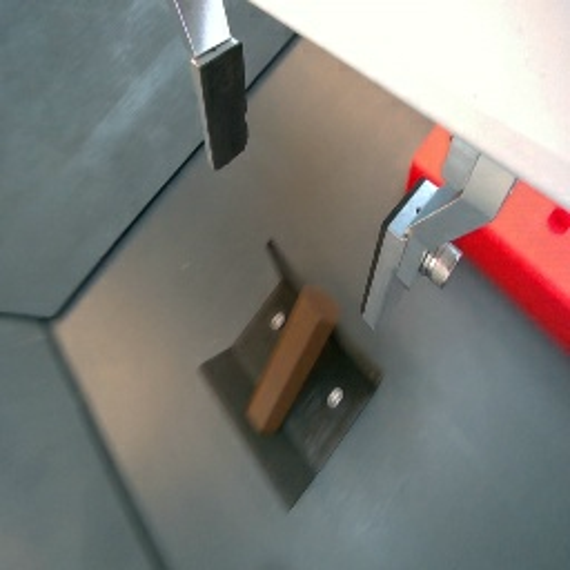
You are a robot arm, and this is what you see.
The distance from the camera to the point at [508, 544] comes out to 26.7 cm.
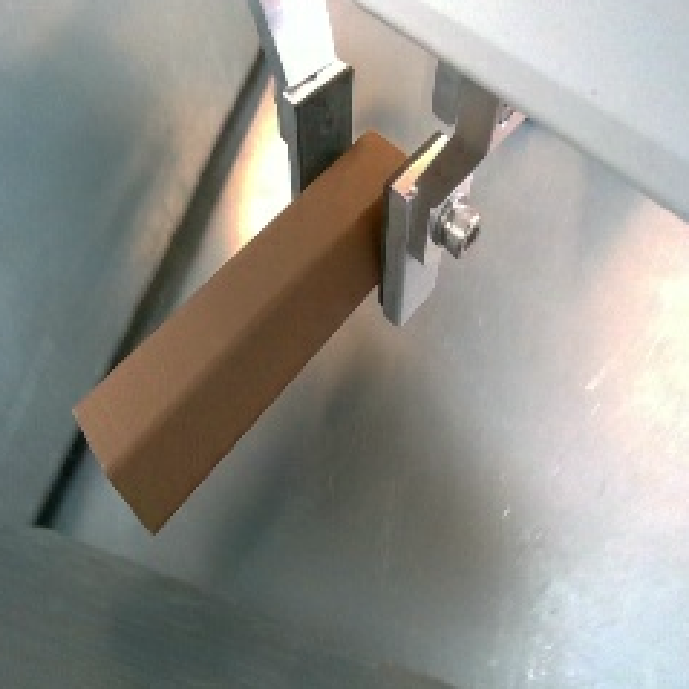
The distance from the camera to the point at [353, 629] comes out to 13.2 cm.
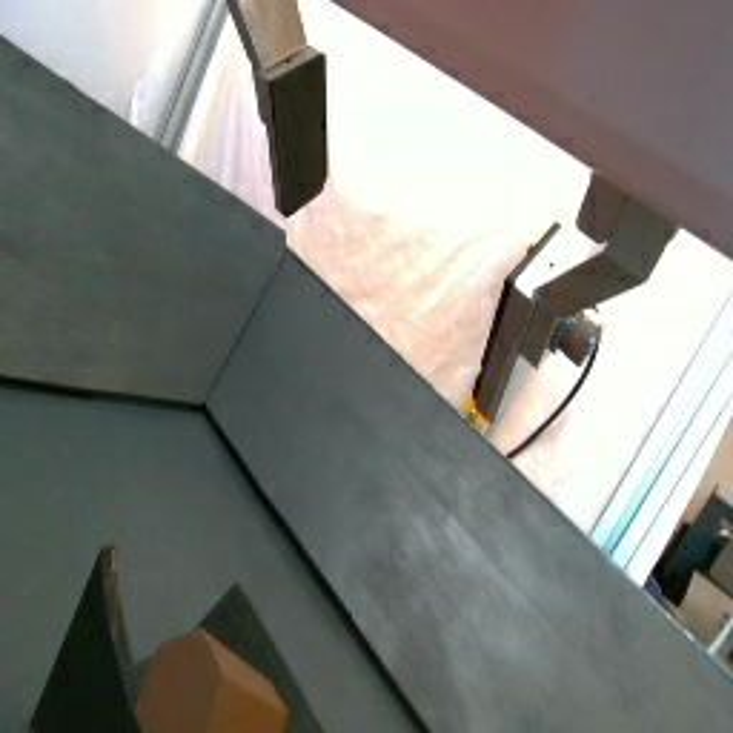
The distance from the camera to the point at [55, 465] comes out to 31.1 cm.
